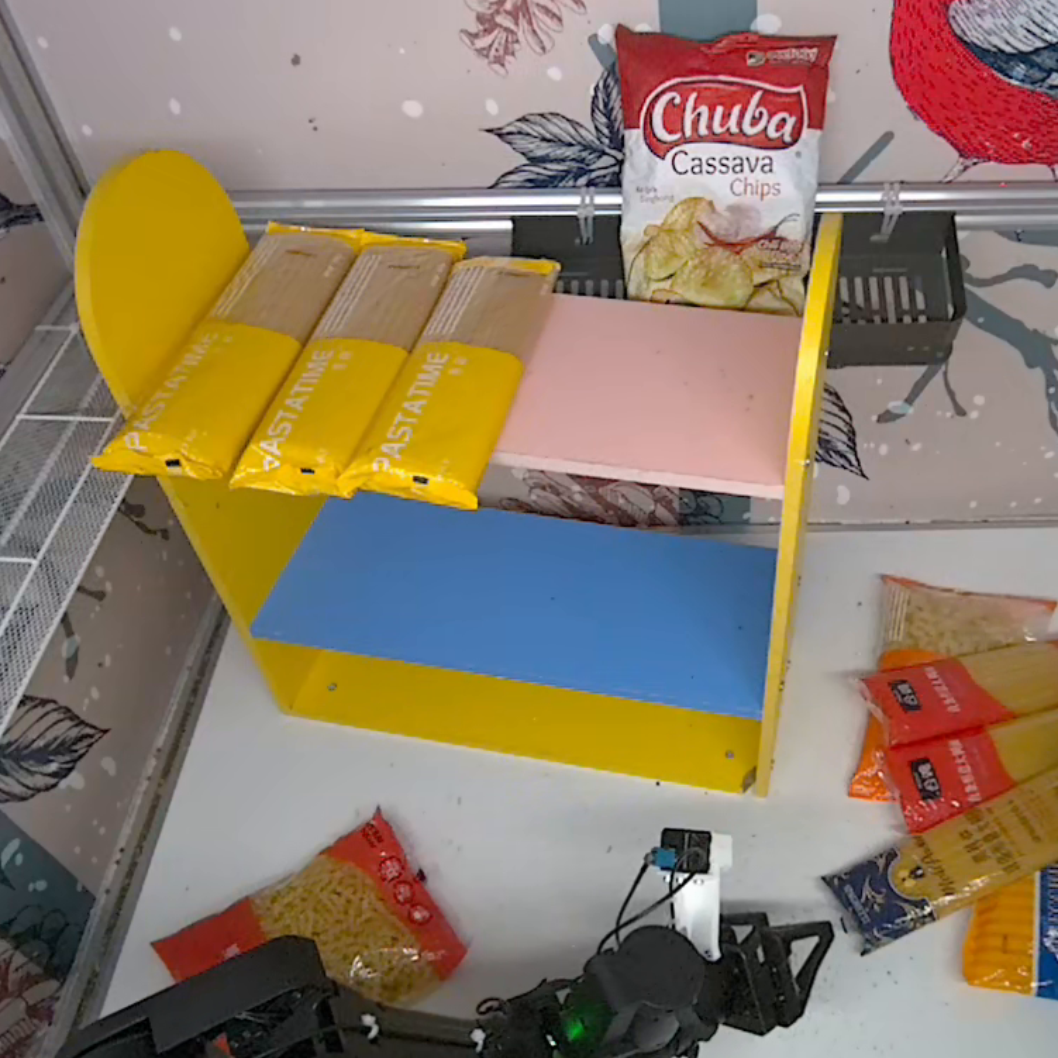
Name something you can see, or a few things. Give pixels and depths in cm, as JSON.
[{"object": "Chuba cassava chips bag", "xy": [722, 131], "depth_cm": 85.8}, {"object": "orange macaroni bag", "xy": [917, 620], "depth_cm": 109.2}, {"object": "yellow pink blue shelf", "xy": [621, 588], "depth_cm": 99.7}]
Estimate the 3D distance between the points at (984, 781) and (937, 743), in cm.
5.4
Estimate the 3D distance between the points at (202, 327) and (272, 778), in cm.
45.4
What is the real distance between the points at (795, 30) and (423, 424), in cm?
48.4
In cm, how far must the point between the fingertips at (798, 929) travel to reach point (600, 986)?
23.6
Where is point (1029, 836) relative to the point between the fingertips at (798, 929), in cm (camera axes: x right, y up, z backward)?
21.3, 5.5, -8.7
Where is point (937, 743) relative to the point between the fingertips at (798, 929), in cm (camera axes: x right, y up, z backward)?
15.2, 12.8, -15.9
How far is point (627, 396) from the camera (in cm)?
75.8
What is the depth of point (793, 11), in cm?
86.2
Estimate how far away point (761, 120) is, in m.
0.858
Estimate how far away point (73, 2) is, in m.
0.837
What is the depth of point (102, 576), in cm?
102.1
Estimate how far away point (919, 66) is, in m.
0.887
